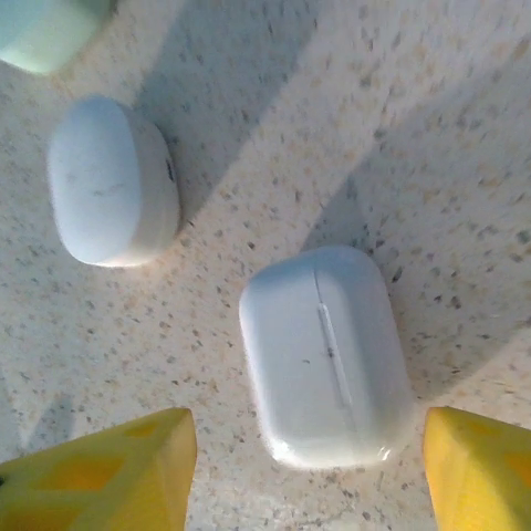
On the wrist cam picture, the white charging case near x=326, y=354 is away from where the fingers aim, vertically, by 0.3 cm up.
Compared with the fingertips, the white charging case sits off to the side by 0.5 cm to the right.
